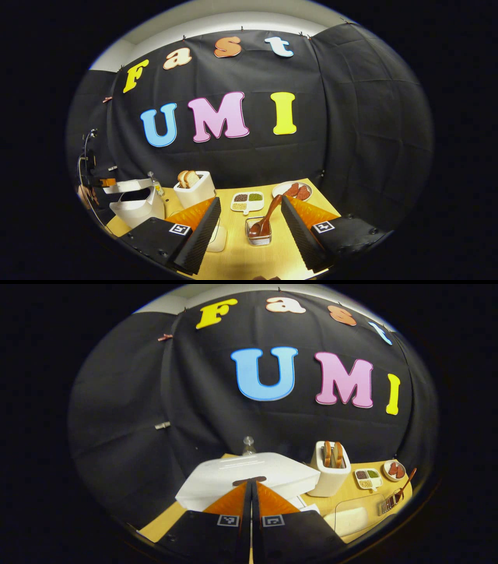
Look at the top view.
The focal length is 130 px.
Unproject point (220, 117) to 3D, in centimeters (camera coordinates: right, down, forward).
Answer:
(-17.0, -17.0, 71.6)

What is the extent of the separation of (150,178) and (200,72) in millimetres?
808

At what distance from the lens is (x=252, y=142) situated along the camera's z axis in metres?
0.772

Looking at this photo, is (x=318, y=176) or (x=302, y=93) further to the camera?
(x=318, y=176)

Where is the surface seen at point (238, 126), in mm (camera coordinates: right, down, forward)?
(-67, -116, 741)

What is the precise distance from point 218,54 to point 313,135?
938 millimetres

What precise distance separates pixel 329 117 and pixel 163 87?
121.8cm

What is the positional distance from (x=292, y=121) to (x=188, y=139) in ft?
2.254

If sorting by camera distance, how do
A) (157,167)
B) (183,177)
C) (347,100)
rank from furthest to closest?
(157,167) → (347,100) → (183,177)

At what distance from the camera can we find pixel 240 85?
0.692 metres

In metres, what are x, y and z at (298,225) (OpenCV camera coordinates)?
(0.039, 0.074, 0.073)

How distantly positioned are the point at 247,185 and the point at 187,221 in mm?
793

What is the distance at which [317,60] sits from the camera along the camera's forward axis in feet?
2.339

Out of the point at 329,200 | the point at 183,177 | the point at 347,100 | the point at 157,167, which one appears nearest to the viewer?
the point at 183,177

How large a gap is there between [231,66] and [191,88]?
0.299 meters

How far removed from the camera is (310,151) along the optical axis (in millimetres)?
848

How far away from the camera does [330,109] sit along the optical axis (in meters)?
0.772

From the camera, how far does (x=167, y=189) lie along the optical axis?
67.6 centimetres

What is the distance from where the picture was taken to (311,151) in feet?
2.783

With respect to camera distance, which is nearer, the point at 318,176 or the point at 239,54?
the point at 239,54

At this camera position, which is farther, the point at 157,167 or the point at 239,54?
the point at 157,167

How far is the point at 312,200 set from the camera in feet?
1.544

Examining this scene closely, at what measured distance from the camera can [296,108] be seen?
2.515ft
